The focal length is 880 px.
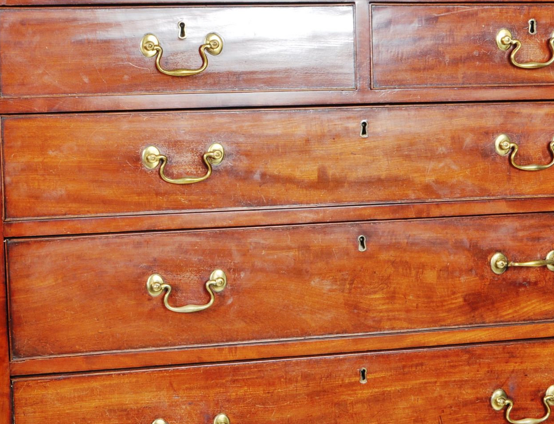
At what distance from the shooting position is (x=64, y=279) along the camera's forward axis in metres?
1.82

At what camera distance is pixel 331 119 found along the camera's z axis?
184 centimetres

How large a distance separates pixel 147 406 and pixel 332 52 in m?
0.83

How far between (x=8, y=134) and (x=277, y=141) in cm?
53

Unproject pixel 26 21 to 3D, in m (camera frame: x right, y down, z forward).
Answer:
(-0.49, -0.37, 1.75)

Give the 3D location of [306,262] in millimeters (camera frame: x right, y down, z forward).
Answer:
(64, 108, 1871)

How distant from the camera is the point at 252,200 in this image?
184 cm

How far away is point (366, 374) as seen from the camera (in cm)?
191

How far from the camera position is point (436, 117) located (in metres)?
1.87

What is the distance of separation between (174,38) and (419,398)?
93cm

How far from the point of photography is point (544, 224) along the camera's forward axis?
193 centimetres

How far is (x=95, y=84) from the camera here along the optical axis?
178 cm

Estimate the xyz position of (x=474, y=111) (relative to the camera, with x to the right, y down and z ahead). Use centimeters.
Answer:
(43, -22, 188)

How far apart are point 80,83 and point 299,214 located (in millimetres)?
514

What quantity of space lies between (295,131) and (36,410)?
782 millimetres

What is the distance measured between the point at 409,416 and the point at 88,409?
69 centimetres

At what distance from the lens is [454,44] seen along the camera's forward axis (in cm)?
186

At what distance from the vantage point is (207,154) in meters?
1.80
